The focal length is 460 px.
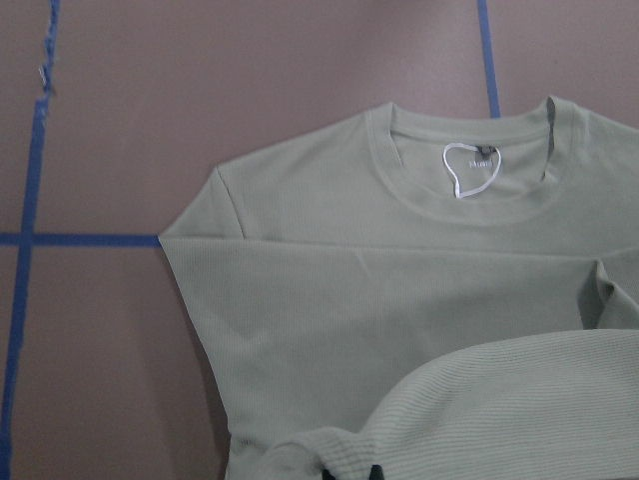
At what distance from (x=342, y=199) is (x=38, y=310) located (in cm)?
24.9

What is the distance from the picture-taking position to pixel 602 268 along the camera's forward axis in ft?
1.382

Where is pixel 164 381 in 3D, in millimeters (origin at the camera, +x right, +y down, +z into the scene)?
(-116, 103, 345)

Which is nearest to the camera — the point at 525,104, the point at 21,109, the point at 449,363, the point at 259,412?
the point at 449,363

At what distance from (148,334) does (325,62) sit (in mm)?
280

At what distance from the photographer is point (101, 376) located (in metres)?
0.340

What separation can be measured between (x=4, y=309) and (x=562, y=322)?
448 mm

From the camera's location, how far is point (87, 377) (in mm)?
338

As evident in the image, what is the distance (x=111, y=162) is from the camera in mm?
375

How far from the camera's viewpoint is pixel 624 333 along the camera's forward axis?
323mm

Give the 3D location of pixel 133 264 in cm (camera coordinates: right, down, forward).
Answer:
(-14.5, 1.7, 36.0)

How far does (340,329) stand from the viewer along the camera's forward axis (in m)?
0.372

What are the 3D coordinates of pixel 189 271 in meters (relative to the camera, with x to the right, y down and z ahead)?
(-0.102, 0.022, 0.363)

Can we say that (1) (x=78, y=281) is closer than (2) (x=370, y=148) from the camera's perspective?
Yes

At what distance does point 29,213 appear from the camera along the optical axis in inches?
14.03

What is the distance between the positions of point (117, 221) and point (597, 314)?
41.5 cm

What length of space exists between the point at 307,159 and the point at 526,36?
0.265 m

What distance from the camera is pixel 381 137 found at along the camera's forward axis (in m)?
0.416

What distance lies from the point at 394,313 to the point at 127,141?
10.27 inches

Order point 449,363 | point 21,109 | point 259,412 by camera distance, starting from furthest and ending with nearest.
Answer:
point 21,109 → point 259,412 → point 449,363

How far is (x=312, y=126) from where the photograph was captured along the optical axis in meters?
0.409

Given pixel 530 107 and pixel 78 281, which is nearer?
pixel 78 281

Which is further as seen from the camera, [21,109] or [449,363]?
[21,109]
